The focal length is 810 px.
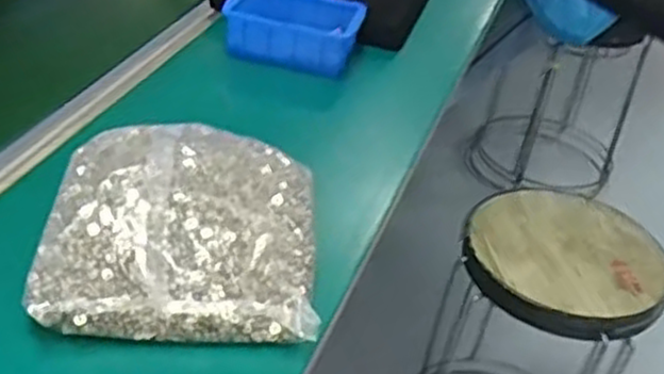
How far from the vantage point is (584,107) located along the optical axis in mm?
2080

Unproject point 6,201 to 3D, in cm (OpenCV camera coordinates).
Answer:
(-26.6, 1.2, 65.6)

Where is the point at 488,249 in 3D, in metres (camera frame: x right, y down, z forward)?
(0.216, 0.087, 1.125)

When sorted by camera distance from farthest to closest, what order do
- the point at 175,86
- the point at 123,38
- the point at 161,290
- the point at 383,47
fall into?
the point at 123,38, the point at 383,47, the point at 175,86, the point at 161,290

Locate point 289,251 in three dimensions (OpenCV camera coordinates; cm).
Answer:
(-3.1, 4.8, 60.3)

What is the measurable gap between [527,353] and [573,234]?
421 millimetres

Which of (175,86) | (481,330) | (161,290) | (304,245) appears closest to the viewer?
(161,290)

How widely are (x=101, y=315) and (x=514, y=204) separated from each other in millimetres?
770

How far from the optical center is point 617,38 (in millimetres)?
1902

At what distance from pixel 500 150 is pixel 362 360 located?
32.89 inches

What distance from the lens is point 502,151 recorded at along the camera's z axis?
6.781 feet

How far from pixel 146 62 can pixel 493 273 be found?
527mm

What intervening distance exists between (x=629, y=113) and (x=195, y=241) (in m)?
1.673

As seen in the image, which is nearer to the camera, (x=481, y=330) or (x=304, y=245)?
(x=304, y=245)

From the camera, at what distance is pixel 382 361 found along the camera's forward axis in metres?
1.472

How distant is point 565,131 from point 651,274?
108.4 cm

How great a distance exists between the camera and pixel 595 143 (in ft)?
6.959

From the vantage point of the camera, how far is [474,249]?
1124mm

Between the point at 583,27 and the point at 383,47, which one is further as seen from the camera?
the point at 583,27

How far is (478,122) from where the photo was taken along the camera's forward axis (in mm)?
2127

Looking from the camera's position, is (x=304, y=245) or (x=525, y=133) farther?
(x=525, y=133)

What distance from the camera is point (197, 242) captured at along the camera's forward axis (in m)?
0.584

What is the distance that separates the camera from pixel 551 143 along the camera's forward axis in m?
2.190
